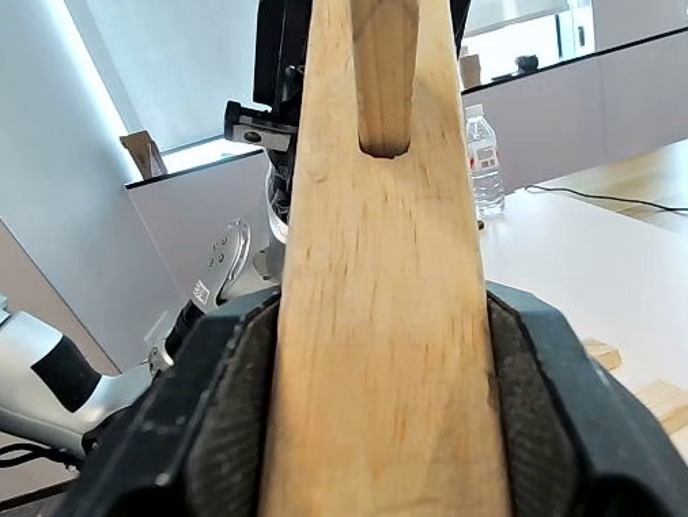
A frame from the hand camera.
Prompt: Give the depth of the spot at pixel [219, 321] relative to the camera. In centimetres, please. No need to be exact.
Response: Approx. 7 cm.

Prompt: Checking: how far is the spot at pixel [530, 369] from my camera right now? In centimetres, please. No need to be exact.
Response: Approx. 6 cm.

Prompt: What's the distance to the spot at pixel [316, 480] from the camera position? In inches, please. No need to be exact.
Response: Approx. 3 in.

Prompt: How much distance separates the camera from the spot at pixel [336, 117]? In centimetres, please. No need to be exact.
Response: Approx. 11 cm.

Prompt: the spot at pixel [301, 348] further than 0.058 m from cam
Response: Yes.

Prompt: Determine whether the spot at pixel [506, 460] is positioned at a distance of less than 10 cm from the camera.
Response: Yes.

